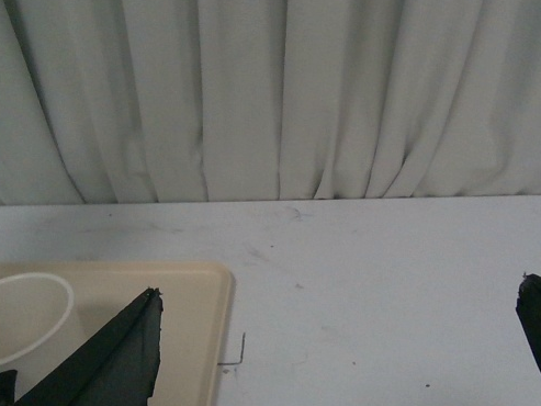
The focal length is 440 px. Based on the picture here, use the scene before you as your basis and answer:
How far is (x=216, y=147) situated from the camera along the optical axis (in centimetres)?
56.4

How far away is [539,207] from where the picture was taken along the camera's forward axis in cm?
61.2

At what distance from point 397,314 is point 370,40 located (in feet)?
1.01

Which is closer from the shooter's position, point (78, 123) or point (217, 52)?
point (217, 52)

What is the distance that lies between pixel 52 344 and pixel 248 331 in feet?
0.61

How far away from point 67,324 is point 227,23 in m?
0.33

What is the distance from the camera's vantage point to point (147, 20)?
45.7 centimetres

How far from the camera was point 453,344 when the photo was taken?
41.2cm

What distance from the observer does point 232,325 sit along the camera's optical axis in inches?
17.41

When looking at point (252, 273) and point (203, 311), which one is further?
point (252, 273)

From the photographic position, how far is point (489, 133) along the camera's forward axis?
1.849ft

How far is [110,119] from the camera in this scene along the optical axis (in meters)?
0.54

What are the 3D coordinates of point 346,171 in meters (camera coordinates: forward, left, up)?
(0.601, -0.105, 0.043)

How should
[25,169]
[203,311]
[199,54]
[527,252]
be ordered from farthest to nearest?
[25,169]
[527,252]
[199,54]
[203,311]

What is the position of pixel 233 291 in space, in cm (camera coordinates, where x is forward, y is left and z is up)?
(48.5, 4.1, -9.7)

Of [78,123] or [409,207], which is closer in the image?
[78,123]

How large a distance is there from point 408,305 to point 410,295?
0.02m

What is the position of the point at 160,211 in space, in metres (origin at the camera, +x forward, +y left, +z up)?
(0.628, 0.155, -0.012)

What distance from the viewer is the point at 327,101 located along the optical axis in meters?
0.51

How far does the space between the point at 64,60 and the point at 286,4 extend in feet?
0.85

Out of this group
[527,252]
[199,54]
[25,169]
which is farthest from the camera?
[25,169]

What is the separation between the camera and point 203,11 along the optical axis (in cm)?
44.6

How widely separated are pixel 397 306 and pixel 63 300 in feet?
1.04
